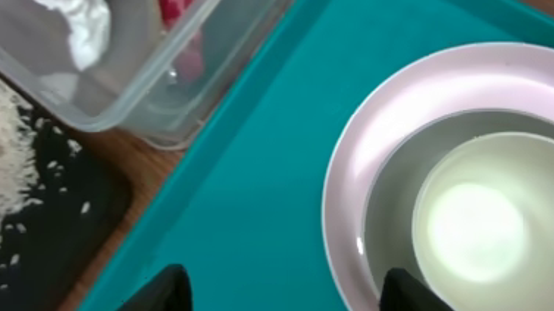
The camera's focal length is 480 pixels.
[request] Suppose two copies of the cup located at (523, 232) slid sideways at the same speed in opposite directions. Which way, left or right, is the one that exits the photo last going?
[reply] left
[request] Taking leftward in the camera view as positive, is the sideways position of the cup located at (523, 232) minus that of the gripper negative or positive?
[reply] negative
